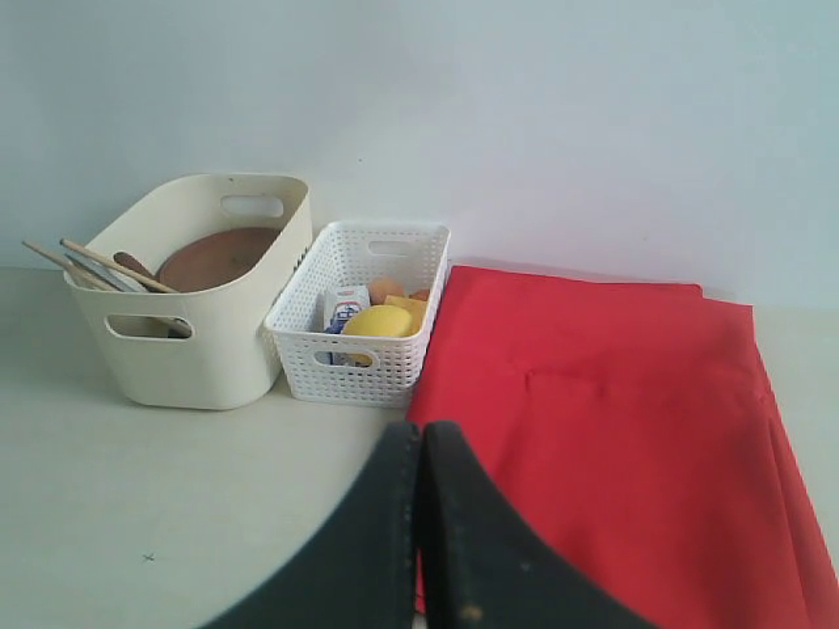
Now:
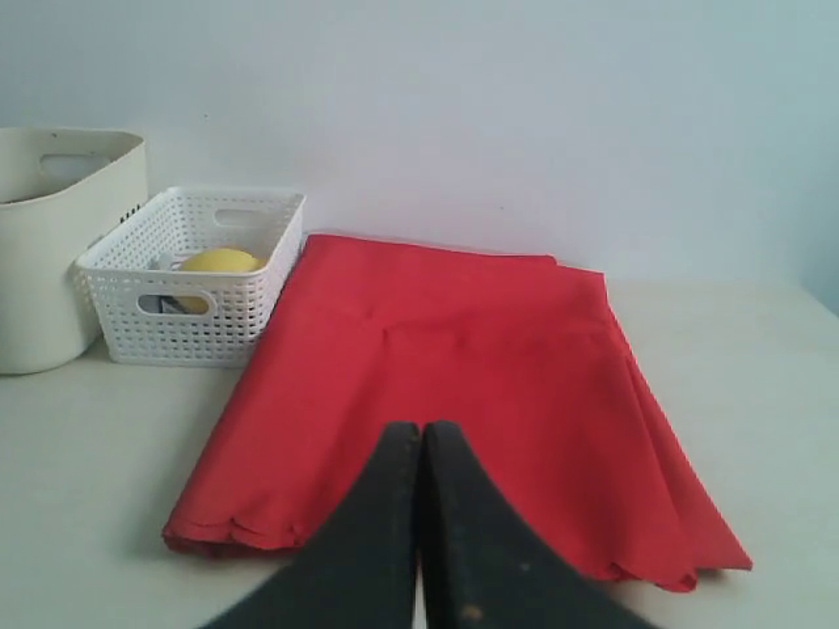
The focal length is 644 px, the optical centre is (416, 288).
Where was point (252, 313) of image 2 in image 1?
[409, 367]
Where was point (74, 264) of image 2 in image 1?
[262, 324]
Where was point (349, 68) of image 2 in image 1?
[493, 115]
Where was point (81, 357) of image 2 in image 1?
[269, 393]
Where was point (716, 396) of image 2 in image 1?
out of view
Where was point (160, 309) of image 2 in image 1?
[332, 362]
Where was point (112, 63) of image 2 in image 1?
[278, 119]
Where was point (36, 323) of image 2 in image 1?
[235, 372]
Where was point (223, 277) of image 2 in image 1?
[384, 340]
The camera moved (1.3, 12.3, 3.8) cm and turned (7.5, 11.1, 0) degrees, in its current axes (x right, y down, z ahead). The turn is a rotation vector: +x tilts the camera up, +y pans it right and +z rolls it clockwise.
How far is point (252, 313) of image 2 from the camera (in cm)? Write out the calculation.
Match in image 1: (409, 367)
Lens distortion: small
With the camera's turn undone = (409, 367) rotated by (-7.5, -11.1, 0) degrees = (280, 457)
Shift in y = 457 - 313 = 144 px
Pixels from centre = 457 - 288 = 169 px
Depth = (focal length × move down - pixels from centre × move ahead) / shift = (644 × 12.3 - 169 × 3.8) / 144 = (7921.2 - 642.2) / 144 = 7279 / 144 = 50.5 cm
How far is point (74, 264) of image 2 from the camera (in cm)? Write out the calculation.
Match in image 1: (262, 324)
Lens distortion: small
With the camera's turn undone = (262, 324) rotated by (-7.5, -11.1, 0) degrees = (118, 416)
Shift in y = 416 - 264 = 152 px
Pixels from centre = 416 - 288 = 128 px
Depth = (focal length × move down - pixels from centre × move ahead) / shift = (644 × 12.3 - 128 × 3.8) / 152 = (7921.2 - 486.4) / 152 = 7434.8 / 152 = 48.9 cm
